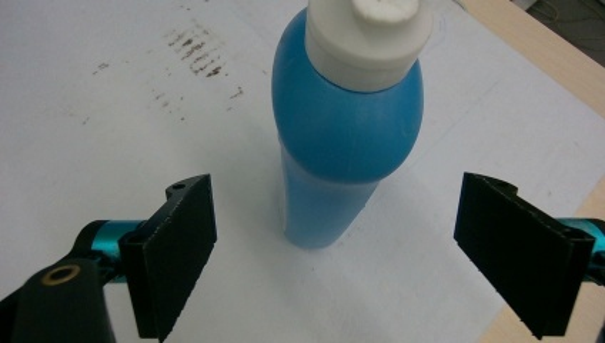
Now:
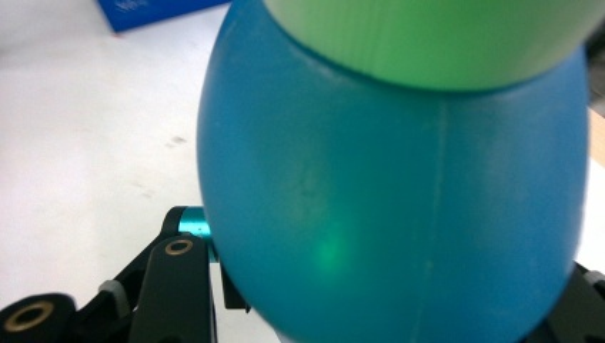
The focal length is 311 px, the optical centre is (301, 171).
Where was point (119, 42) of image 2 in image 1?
out of view
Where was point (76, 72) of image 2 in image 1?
out of view
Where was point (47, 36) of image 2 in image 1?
out of view
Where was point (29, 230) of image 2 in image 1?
out of view
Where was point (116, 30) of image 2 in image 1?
out of view
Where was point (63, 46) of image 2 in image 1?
out of view
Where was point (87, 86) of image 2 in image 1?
out of view
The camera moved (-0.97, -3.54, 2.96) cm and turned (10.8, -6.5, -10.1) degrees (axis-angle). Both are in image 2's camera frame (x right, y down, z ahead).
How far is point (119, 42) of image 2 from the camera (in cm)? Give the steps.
Match in image 1: out of view, so can't triangulate
Estimated depth ≈ 35.8 cm
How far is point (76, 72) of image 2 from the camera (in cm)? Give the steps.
Match in image 1: out of view, so can't triangulate
Estimated depth ≈ 33.0 cm
